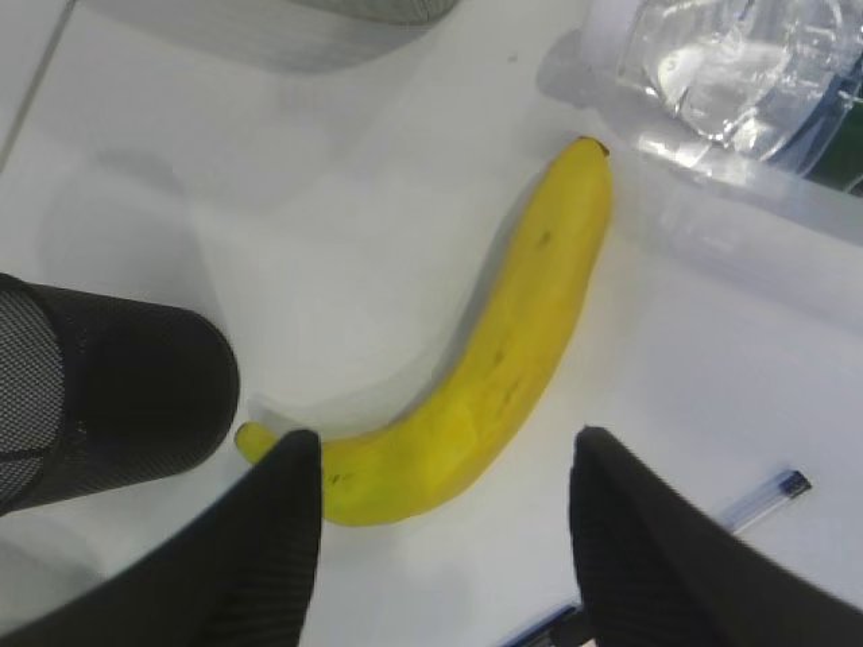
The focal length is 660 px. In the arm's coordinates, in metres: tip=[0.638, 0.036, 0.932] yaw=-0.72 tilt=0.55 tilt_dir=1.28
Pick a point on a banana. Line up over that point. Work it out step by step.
Banana: pixel (519, 351)
Spot straight below the gripper: (536, 428)
Offset right in the image ≈ -0.002 m
Offset up in the image ≈ 0.029 m
Image right, in the arm's axes = (cos(yaw), sin(yaw)) = (cos(-0.72), sin(-0.72)) = (0.752, -0.659)
Image up, in the arm's axes = (-sin(yaw), cos(yaw)) = (0.659, 0.752)
Move = offset right * image right + offset up * image up = -0.002 * (0.752, -0.659) + 0.029 * (0.659, 0.752) = (0.018, 0.023) m
Goal = tip + move = (0.638, 0.036) + (0.018, 0.023) = (0.656, 0.059) m
Distance to move = sqrt(0.018^2 + 0.023^2) = 0.029 m
Lined up before the move (within 0.02 m)? 0.029 >= 0.02, so no
